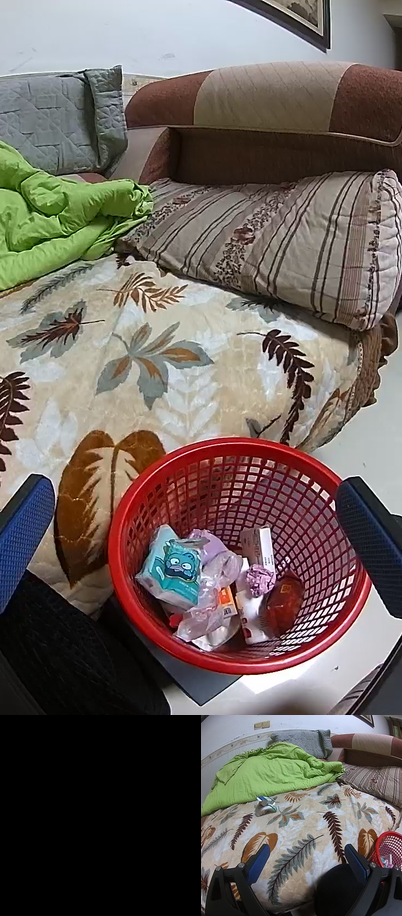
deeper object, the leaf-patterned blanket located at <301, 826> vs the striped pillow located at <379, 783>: the striped pillow
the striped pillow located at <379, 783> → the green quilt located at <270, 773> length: 31 in
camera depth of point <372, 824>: 12 in
